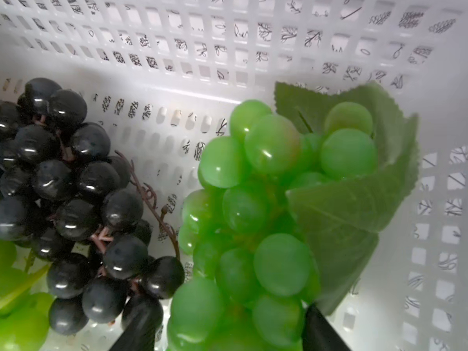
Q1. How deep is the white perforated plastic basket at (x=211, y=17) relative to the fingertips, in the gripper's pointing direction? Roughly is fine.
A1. Still 3 inches.

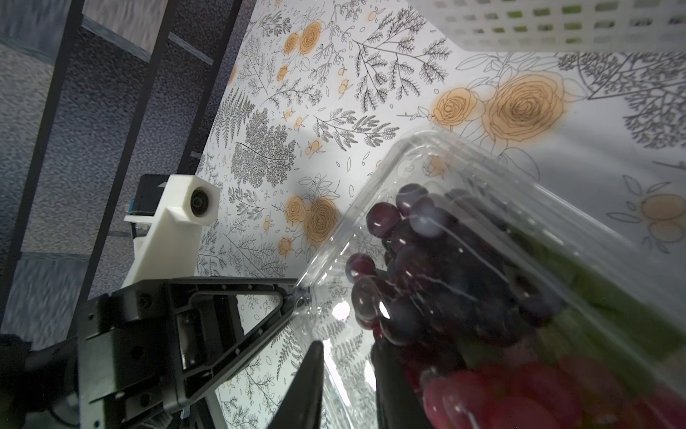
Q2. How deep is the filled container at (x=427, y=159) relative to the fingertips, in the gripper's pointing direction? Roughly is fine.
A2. Still 4 inches.

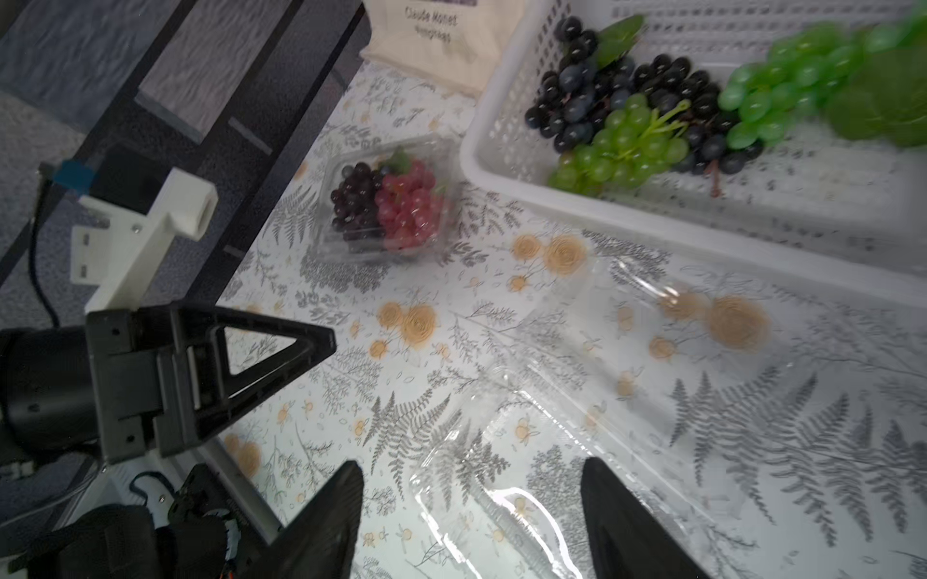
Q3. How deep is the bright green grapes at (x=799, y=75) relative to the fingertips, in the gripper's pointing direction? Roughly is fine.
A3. Still 9 inches.

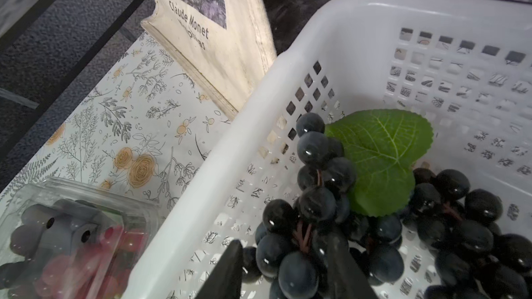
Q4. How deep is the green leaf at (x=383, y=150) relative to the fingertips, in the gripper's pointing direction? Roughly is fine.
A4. Still 2 inches.

